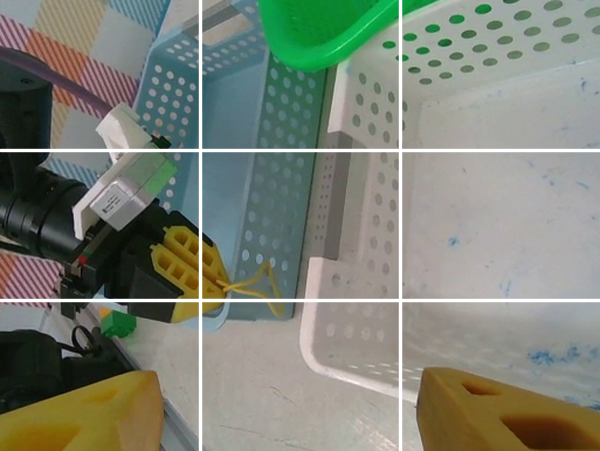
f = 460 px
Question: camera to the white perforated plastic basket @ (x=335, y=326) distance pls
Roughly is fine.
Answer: ~27 cm

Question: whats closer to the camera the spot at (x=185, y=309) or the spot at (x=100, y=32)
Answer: the spot at (x=185, y=309)

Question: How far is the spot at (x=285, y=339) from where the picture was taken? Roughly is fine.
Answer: ~39 cm

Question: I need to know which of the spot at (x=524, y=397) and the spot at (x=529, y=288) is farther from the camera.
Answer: the spot at (x=529, y=288)

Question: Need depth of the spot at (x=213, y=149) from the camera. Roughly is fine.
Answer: ~53 cm

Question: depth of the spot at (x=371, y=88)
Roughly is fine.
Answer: ~31 cm

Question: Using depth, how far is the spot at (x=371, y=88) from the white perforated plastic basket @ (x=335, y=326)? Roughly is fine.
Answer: ~16 cm

